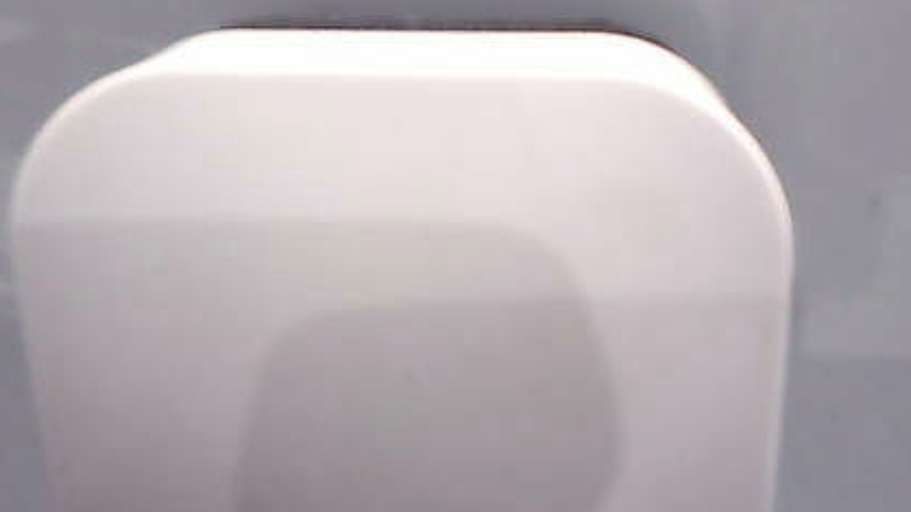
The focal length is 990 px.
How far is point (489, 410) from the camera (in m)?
0.08
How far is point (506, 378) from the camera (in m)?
0.08
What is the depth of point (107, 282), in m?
0.08
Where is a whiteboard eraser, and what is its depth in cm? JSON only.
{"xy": [406, 347], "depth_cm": 8.2}
